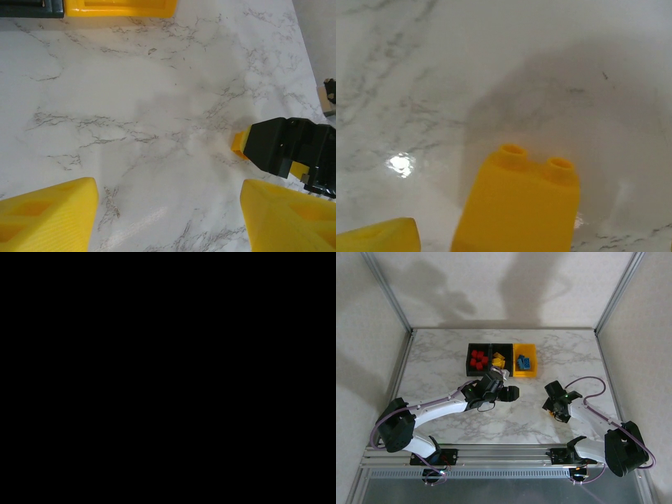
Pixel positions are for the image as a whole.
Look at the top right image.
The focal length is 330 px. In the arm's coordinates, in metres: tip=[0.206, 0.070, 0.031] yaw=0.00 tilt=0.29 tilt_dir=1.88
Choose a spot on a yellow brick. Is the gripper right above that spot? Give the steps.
Yellow brick: pixel (514, 230)
Spot straight below the gripper: (546, 237)
Error right in the picture ~ -0.009 m
Error up in the picture ~ 0.003 m
Picture right, in the arm's axes = (cos(yaw), sin(yaw)) = (cos(0.00), sin(0.00)) = (1.000, 0.000)
Picture up, in the arm's axes = (-sin(yaw), cos(yaw)) = (0.000, 1.000)
Move = error right * picture right + error up * picture up = -0.009 * (1.000, 0.000) + 0.003 * (0.000, 1.000) = (-0.009, 0.003) m
Target = tip + move = (0.206, 0.070) + (-0.009, 0.003) = (0.197, 0.073) m
Length of the move = sqrt((-0.009)**2 + 0.003**2) = 0.009 m
Lined up (within 0.02 m)? 0.009 < 0.02, so yes
